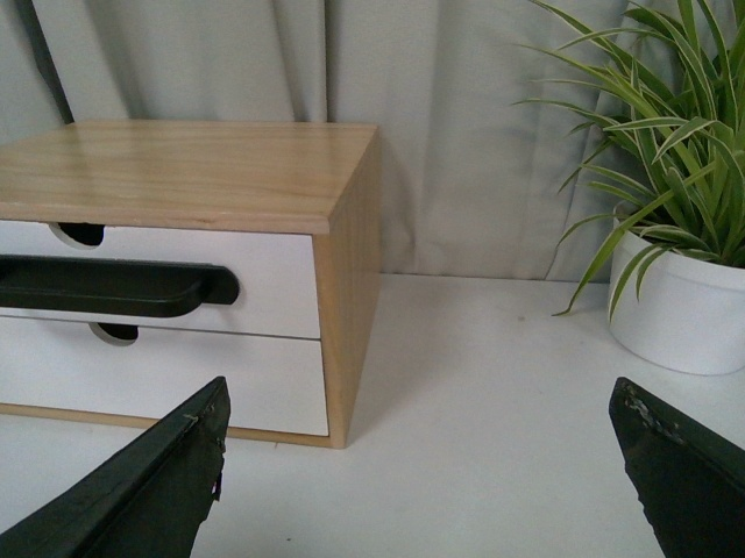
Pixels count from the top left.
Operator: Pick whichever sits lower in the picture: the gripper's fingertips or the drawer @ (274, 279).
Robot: the gripper's fingertips
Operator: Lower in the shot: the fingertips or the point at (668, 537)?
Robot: the point at (668, 537)
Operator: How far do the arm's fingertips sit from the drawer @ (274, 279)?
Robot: approx 8.4 in
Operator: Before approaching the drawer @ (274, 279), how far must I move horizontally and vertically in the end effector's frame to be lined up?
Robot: 2.9 in to the left and 3.1 in down
